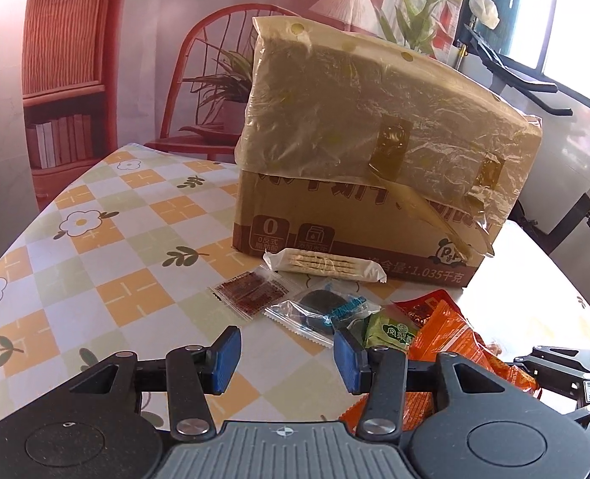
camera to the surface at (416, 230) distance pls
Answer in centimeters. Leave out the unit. 30.2
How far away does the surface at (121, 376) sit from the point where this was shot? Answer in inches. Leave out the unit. 2.9
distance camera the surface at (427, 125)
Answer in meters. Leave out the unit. 0.241
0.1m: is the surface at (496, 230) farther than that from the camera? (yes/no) Yes.
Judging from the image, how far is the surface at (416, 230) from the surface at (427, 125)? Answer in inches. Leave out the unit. 4.2
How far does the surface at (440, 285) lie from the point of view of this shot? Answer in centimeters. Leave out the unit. 34.8
